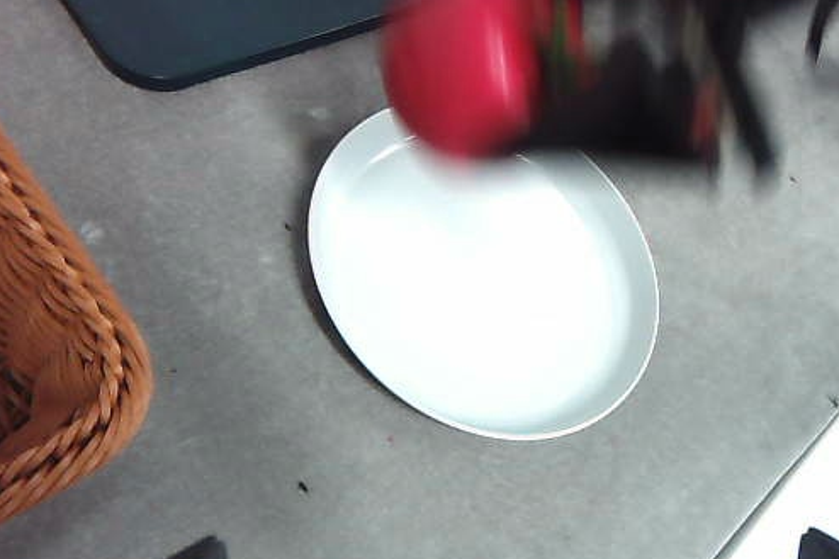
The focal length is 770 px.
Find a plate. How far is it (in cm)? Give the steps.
Pixel: (469, 350)
Edge pixels: (308, 241), (656, 328)
Size in pixels = √((656 − 308)² + (328 − 241)²) = 359 px
Physical size ≈ 18.4 cm
Distance from the camera = focal length × physical size / size in pixels = 770 × 18.4 / 359 = 39.5 cm
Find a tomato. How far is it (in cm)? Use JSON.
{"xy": [464, 53], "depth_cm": 21.1}
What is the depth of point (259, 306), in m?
0.34
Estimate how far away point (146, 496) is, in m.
0.30
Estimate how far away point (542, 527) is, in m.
0.36
